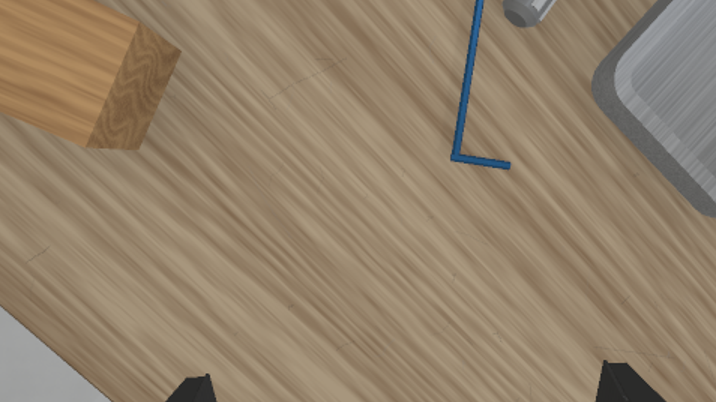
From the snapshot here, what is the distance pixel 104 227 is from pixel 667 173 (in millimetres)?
250

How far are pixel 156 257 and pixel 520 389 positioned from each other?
0.175 m

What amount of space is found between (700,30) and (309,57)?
17.8cm

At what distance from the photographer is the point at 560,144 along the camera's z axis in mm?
224

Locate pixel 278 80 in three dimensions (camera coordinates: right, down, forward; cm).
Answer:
(-3.3, -5.1, 21.7)

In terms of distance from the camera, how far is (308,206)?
22.2cm

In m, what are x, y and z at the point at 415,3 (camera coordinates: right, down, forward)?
(0.025, -0.085, 0.216)

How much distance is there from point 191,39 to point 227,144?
45 mm

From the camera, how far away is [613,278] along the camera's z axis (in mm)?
230

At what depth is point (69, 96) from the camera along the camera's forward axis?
17.1 centimetres

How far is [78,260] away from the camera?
0.220 m

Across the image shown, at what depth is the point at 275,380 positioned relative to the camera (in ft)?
0.746

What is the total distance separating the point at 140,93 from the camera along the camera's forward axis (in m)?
0.194

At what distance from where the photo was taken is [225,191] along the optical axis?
0.220 meters
